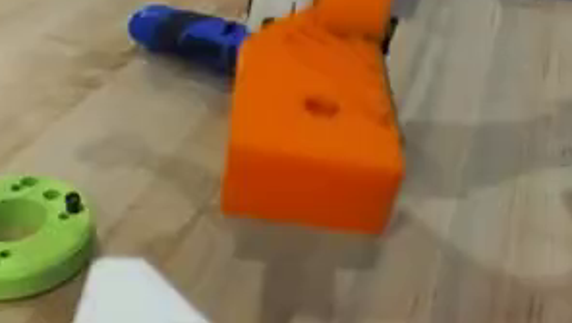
Compute the depth of the green disc located at (x=12, y=234) in camera coordinates. Roughly is fine. 16 in.
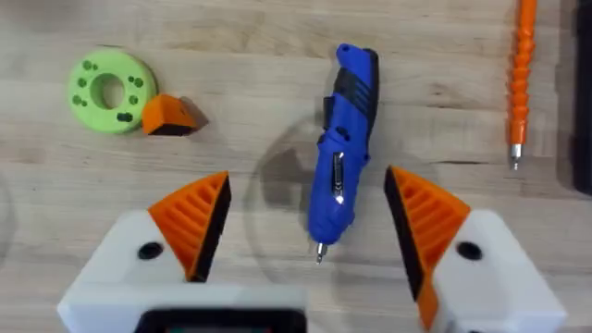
Compute the depth of point (x=406, y=110) in camera coordinates. Roughly is fine. 15 in.
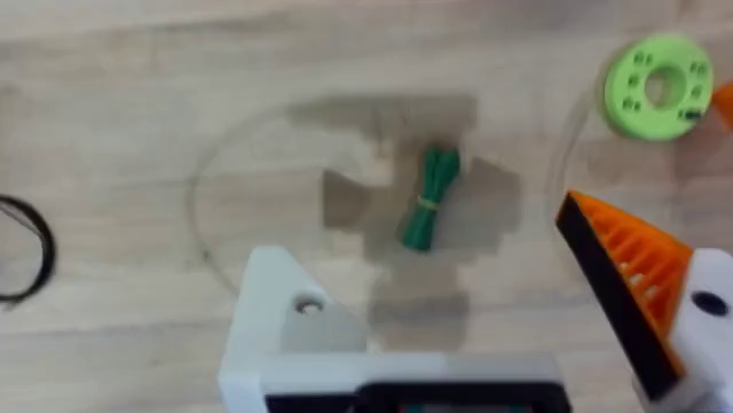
Compute the depth of the dark-green vegetable located at (x=427, y=197) in camera coordinates. Roughly is fine. 16 in.
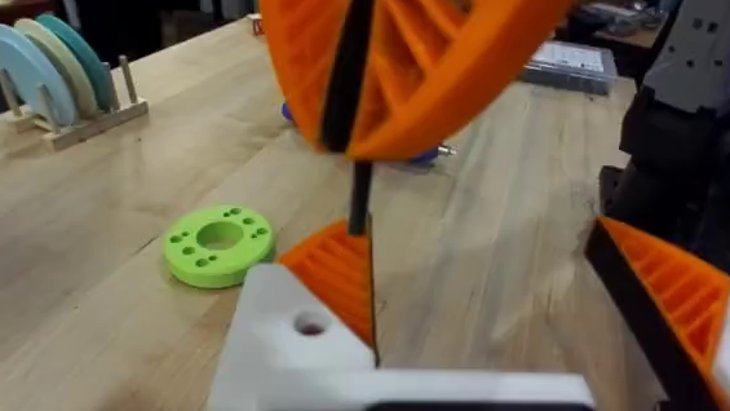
Compute the depth of the thin dark screw located at (x=359, y=202) in camera coordinates. Roughly is fine. 5 in.
